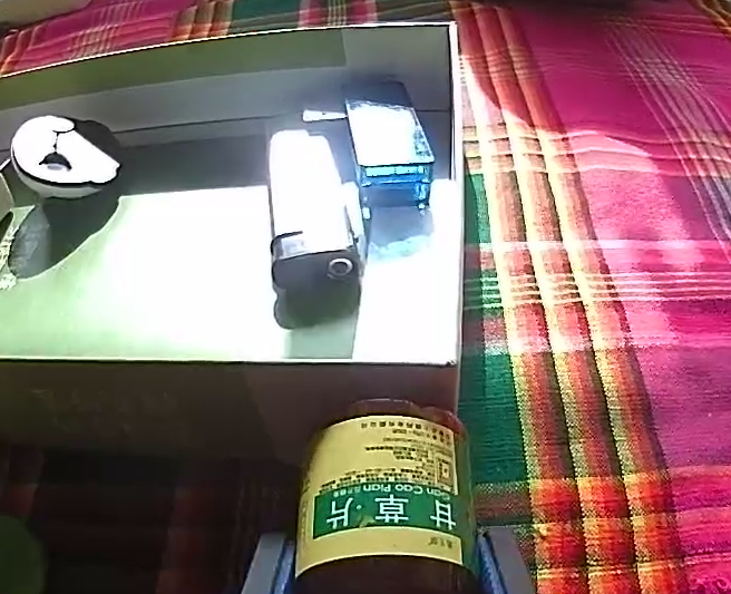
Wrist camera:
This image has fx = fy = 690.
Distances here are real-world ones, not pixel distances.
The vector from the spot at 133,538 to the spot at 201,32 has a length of 10.9 in.
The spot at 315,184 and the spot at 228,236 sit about 1.2 in from each other.
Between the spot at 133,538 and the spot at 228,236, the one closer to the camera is the spot at 133,538.
